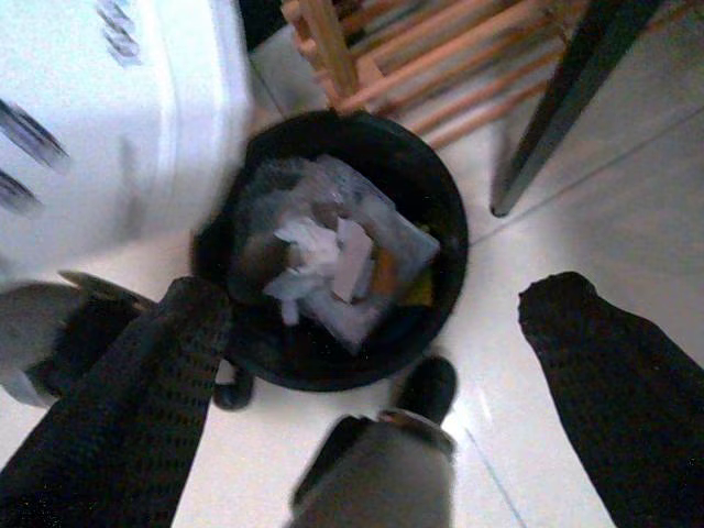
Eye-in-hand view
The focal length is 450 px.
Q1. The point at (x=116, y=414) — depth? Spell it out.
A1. Sixty millimetres.

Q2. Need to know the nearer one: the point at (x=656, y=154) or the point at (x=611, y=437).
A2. The point at (x=611, y=437).

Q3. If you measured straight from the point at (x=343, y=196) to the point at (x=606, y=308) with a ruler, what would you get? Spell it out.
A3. Four hundred thirteen millimetres.

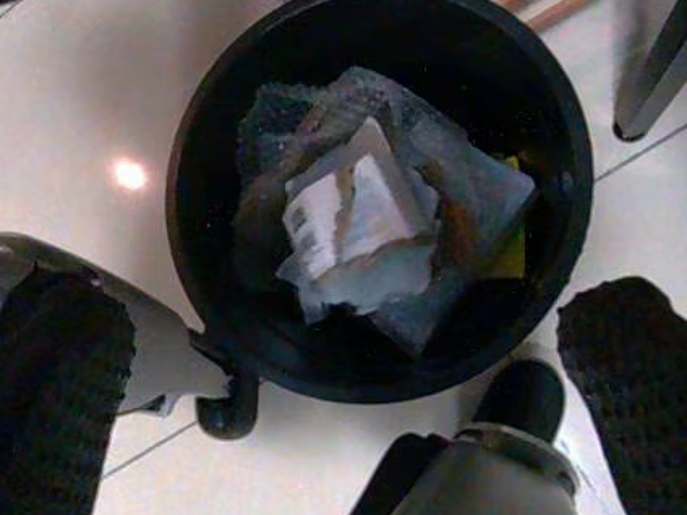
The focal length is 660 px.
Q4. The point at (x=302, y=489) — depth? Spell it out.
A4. Six hundred twenty-one millimetres.

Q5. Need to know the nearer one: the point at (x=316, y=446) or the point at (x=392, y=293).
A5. The point at (x=392, y=293).

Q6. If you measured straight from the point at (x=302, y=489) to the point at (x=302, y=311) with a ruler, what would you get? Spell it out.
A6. Two hundred nine millimetres.

